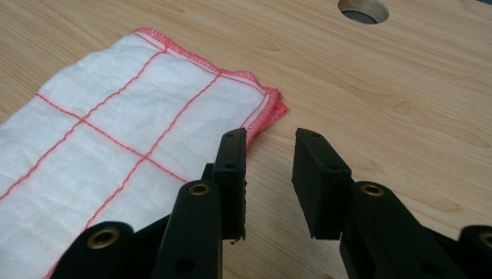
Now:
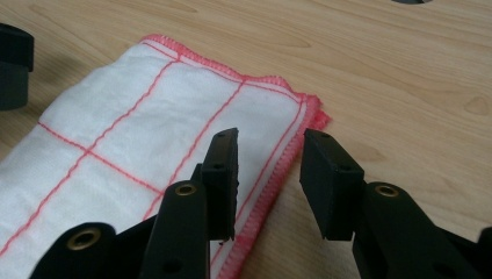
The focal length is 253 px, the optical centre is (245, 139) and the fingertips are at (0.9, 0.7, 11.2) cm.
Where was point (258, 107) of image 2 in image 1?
[229, 95]
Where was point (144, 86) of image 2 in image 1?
[134, 71]
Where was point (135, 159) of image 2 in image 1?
[123, 129]
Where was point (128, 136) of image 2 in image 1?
[118, 110]
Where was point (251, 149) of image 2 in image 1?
[221, 126]
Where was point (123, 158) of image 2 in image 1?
[113, 127]
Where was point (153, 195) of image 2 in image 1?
[137, 158]
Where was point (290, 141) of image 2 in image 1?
[252, 122]
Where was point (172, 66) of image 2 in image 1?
[159, 56]
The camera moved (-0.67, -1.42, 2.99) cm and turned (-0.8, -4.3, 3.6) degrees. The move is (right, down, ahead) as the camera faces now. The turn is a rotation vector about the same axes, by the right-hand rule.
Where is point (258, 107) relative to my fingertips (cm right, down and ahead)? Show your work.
In image 1: (229, 95)
Lens distortion: small
With the camera's turn undone = (229, 95) rotated by (0.8, 4.3, -3.6) degrees = (245, 92)
Disparity in y = 92 - 107 = -15 px
Pixels from centre = 92 - 139 = -47 px
Depth = (focal length * move down - pixels from centre * move ahead) / disparity = (253 * (-1.42) - (-47) * 2.99) / (-15) = (-359.26 - (-140.53)) / (-15) = -218.73 / (-15) = 14.6 cm
Right of the camera = (x - centre x) * depth / focal length = (258 - 245) * 14.6 / 253 = 0.8 cm
Down from the camera = (y - centre y) * depth / focal length = (107 - 139) * 14.6 / 253 = -1.8 cm
Offset = (right, down, depth) - fingertips = (0.8, -1.8, 14.6) - (0.9, 0.7, 11.2) = (-0.1, -2.5, 3.4) cm
Between the fingers? no
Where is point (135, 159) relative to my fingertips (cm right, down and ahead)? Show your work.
In image 1: (123, 129)
Lens distortion: small
With the camera's turn undone = (123, 129) rotated by (0.8, 4.3, -3.6) degrees = (145, 133)
Disparity in y = 133 - 159 = -26 px
Pixels from centre = 133 - 139 = -6 px
Depth = (focal length * move down - pixels from centre * move ahead) / disparity = (253 * (-1.42) - (-6) * 2.99) / (-26) = (-359.26 - (-17.94)) / (-26) = -341.32 / (-26) = 13.1 cm
Right of the camera = (x - centre x) * depth / focal length = (135 - 245) * 13.1 / 253 = -5.7 cm
Down from the camera = (y - centre y) * depth / focal length = (159 - 139) * 13.1 / 253 = 1.0 cm
Offset = (right, down, depth) - fingertips = (-5.7, 1.0, 13.1) - (0.9, 0.7, 11.2) = (-6.6, 0.3, 1.9) cm
Between the fingers? no
